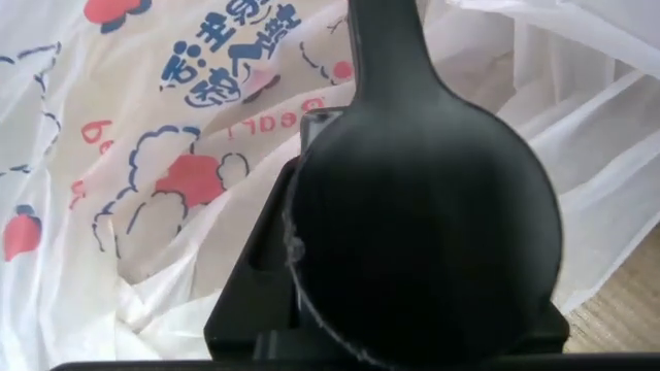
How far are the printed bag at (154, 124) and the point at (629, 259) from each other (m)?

I'd say 0.267 m.

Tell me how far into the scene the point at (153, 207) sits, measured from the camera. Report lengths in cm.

Approximately 21.3 cm.

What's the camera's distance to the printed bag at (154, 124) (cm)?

About 19.9 cm from the camera.

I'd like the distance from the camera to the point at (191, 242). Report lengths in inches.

That's 8.1 in.

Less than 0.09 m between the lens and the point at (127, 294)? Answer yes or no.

no

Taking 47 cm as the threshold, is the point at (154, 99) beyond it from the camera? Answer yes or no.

no

